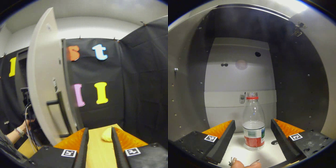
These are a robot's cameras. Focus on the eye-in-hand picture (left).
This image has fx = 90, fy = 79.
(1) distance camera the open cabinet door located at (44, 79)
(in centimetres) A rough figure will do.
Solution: Roughly 18 cm.
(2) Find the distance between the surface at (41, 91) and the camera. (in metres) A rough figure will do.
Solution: Roughly 0.15 m.
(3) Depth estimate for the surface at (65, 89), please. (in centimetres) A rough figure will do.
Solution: Roughly 43 cm.
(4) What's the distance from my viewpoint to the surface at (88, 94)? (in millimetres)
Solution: Roughly 985 mm.
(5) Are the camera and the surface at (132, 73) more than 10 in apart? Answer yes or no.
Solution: Yes.
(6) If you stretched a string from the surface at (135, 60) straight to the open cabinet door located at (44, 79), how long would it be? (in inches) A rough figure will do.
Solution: Roughly 36 in.
